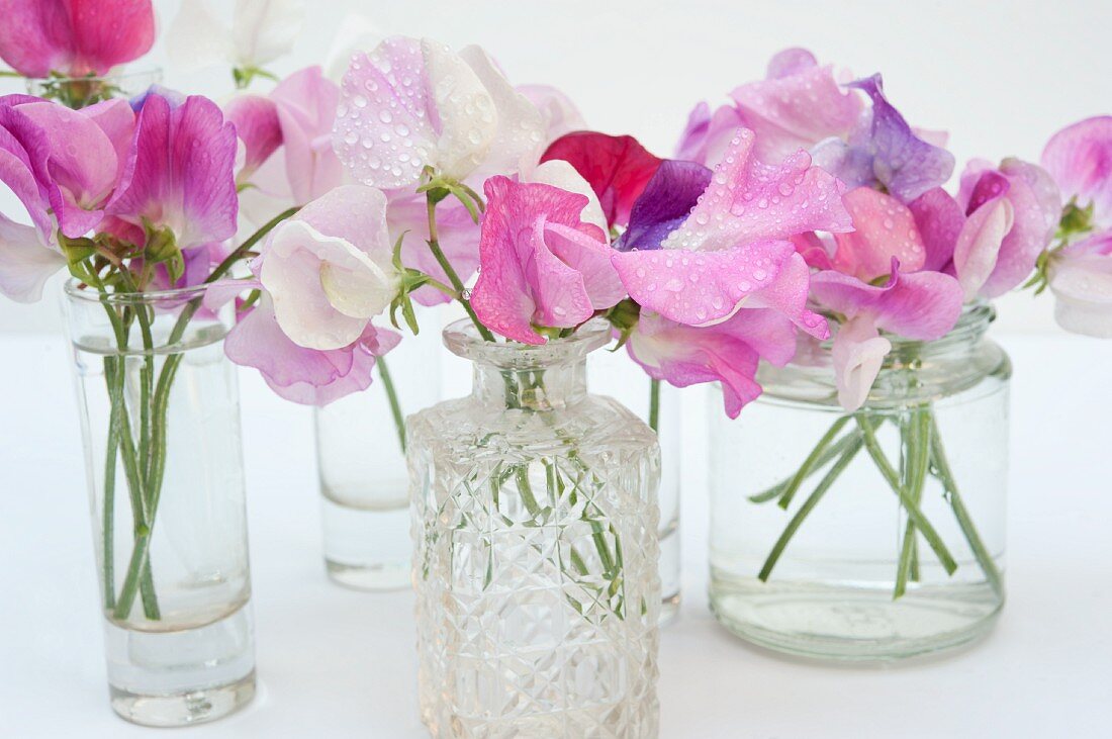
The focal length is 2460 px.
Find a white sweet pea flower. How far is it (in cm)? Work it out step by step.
Location: (431, 114)
Edges: (337, 110), (544, 123)
Size in the image = sqrt((544 - 337)^2 + (123 - 110)^2) = 207 px
True size: about 4.7 cm
Depth = focal length * true size / size in the image = 2460 * 4.7 / 207 = 55.9 cm
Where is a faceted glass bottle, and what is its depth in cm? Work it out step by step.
Location: (535, 549)
Edges: (525, 346), (545, 736)
Size in the image = sqrt((545 - 525)^2 + (736 - 346)^2) = 391 px
True size: about 9.3 cm
Depth = focal length * true size / size in the image = 2460 * 9.3 / 391 = 58.5 cm
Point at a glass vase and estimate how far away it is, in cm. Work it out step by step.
Location: (165, 502)
Edges: (145, 295), (188, 723)
Size in the image = sqrt((188 - 145)^2 + (723 - 295)^2) = 430 px
True size: about 10.7 cm
Depth = focal length * true size / size in the image = 2460 * 10.7 / 430 = 61.2 cm
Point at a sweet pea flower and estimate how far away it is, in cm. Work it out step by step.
Location: (740, 243)
Edges: (644, 306), (833, 178)
Size in the image = sqrt((833 - 644)^2 + (306 - 178)^2) = 228 px
True size: about 5.0 cm
Depth = focal length * true size / size in the image = 2460 * 5.0 / 228 = 53.9 cm
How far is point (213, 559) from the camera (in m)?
0.617
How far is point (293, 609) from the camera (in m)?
0.712
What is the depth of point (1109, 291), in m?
0.631
